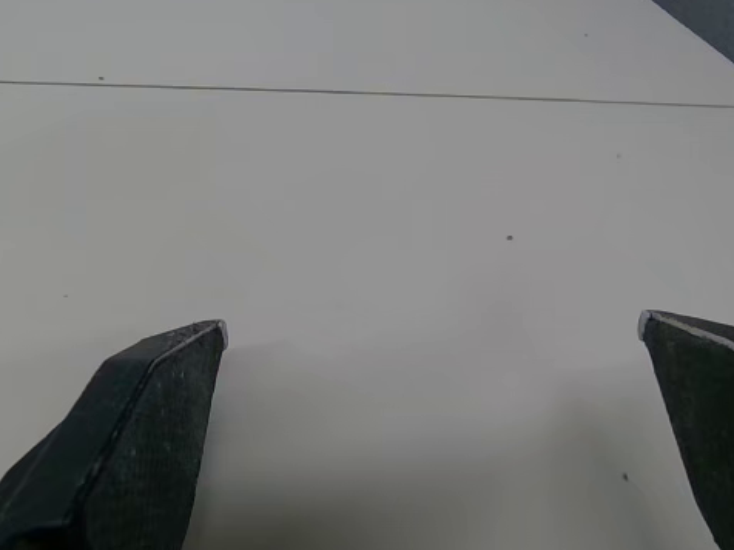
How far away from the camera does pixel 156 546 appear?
0.072 m

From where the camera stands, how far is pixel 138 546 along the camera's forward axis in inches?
2.68

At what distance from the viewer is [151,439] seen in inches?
2.85

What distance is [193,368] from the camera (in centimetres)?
8.8

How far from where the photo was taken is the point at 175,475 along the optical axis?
0.258 ft

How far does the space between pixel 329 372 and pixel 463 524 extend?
0.037 m

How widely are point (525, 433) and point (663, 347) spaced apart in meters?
0.032

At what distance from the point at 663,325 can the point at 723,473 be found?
0.084ft

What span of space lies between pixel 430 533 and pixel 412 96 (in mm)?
148

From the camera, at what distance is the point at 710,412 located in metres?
0.080

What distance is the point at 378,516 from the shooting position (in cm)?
9.8

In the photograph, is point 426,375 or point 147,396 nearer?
point 147,396

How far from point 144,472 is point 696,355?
3.00 inches

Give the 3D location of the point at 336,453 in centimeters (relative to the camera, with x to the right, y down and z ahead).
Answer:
(-0.5, 3.1, 10.3)

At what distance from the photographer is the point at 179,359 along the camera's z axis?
8.3cm

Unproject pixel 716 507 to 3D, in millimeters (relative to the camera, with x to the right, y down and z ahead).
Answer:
(48, 32, 79)

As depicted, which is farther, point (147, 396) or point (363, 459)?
point (363, 459)

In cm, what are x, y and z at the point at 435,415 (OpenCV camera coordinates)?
(1.3, 2.7, 11.3)

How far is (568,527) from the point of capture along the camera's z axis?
0.102 metres

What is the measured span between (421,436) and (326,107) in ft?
0.377
